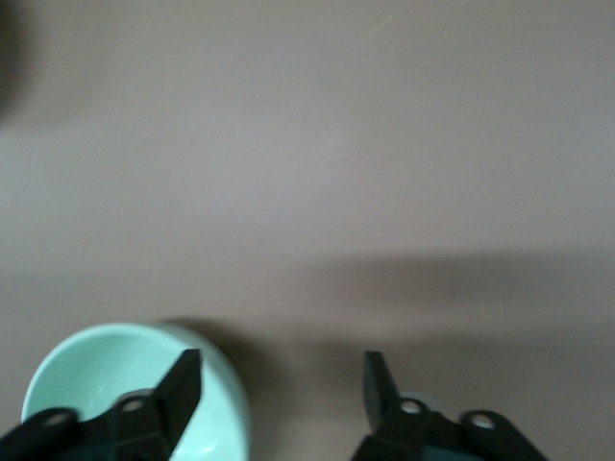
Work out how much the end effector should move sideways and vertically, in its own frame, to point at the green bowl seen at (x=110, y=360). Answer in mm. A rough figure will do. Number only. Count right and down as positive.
[-120, 34]
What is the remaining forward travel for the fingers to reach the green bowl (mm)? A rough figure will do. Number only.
76
